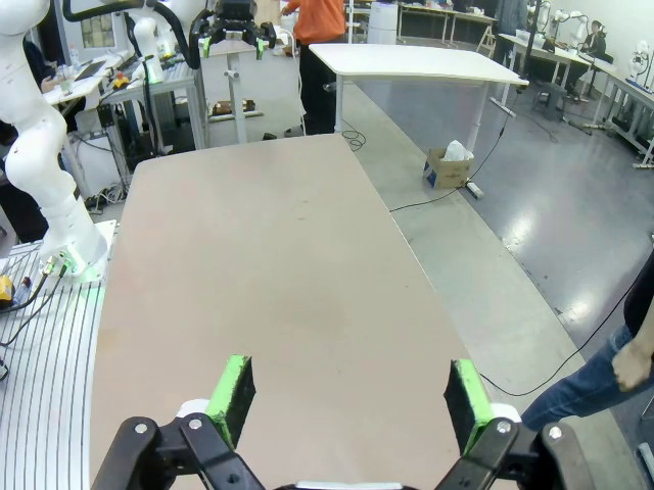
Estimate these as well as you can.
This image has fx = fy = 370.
how far between the spot at x=224, y=245 and the spot at x=398, y=334
[A] 0.12 m
[B] 0.38 m
[C] 0.18 m
[D] 0.26 m
B
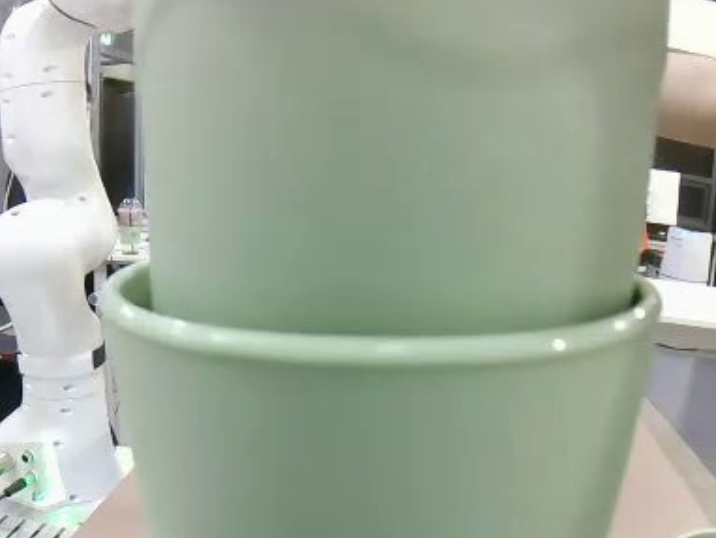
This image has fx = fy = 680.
how far between the spot at x=15, y=402 and the spot at x=214, y=535
[A] 0.26 m
[B] 2.23 m
[C] 1.09 m
[D] 0.53 m
B
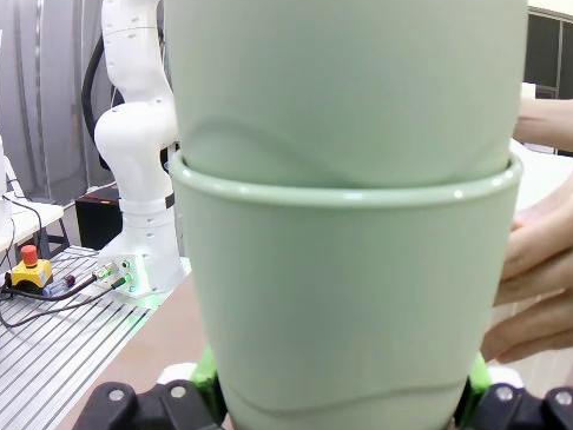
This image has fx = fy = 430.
how far between the spot at x=535, y=390 and the spot at x=54, y=44
[A] 6.72 m
[B] 4.13 m
B
